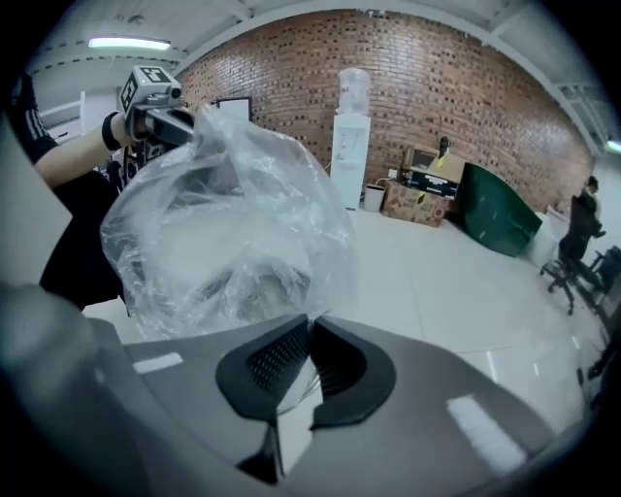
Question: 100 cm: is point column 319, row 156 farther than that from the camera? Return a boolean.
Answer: True

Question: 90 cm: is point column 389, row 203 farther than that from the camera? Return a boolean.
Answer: True

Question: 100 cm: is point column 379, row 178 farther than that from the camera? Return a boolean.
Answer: True

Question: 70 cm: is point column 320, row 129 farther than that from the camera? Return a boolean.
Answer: True

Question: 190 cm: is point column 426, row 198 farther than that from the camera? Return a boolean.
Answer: False

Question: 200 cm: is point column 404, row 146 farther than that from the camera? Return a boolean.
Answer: False

